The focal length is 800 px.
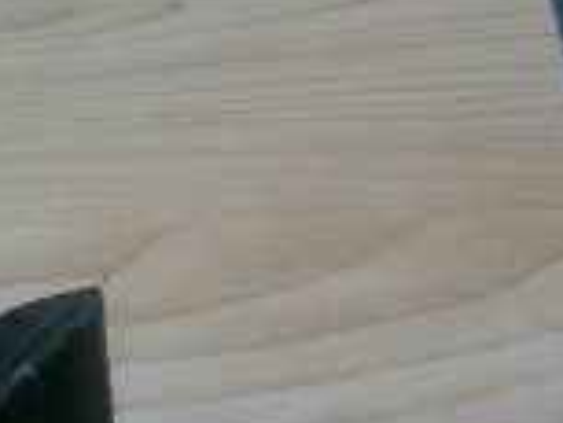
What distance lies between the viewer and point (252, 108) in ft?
0.678

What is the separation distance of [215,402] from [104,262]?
0.151 ft

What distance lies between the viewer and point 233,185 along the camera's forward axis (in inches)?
7.32

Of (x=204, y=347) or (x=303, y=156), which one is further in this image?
(x=303, y=156)

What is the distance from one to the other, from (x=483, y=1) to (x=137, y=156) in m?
0.107

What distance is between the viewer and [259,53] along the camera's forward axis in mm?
225

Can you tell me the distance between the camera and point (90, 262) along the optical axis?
0.174 m

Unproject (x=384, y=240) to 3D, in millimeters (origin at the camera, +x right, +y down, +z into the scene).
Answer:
(22, 6, 166)

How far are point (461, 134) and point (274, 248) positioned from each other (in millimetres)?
54

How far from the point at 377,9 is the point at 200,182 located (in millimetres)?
82

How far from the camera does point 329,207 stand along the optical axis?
6.93 inches

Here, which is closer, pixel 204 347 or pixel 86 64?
pixel 204 347

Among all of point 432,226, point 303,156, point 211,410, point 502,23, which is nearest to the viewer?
point 211,410

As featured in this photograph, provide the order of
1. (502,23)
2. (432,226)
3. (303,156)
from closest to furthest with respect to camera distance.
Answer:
(432,226) → (303,156) → (502,23)

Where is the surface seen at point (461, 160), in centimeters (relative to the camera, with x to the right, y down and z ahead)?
(4.1, -1.2, 18.1)

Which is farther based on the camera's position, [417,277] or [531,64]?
[531,64]

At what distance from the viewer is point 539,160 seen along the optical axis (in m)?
0.177

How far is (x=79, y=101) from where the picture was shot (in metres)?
0.220

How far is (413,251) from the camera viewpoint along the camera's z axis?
163mm

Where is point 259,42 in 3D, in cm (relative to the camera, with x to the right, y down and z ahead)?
(-0.5, -4.6, 22.9)

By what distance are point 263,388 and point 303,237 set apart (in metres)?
0.039

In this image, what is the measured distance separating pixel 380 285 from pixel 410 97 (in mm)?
62

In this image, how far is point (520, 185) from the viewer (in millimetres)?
172
